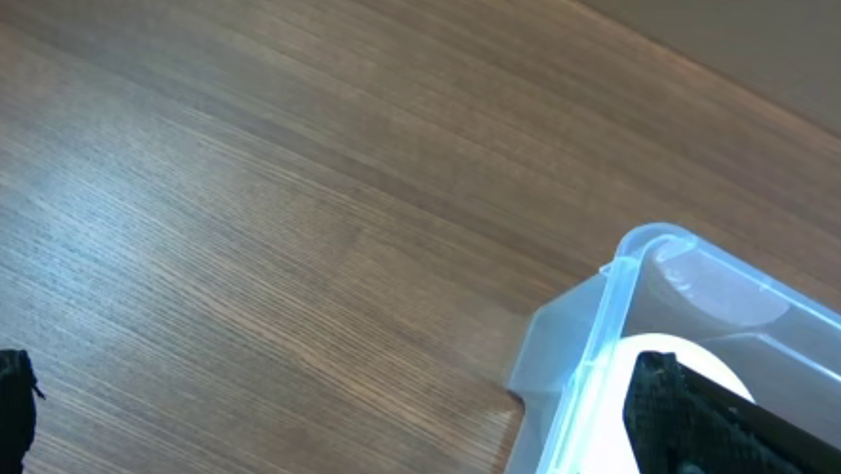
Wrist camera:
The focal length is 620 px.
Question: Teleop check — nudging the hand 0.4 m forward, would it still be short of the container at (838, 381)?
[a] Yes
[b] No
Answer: b

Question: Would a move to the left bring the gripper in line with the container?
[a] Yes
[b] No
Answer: b

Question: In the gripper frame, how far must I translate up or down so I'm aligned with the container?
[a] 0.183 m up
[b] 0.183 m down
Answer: b

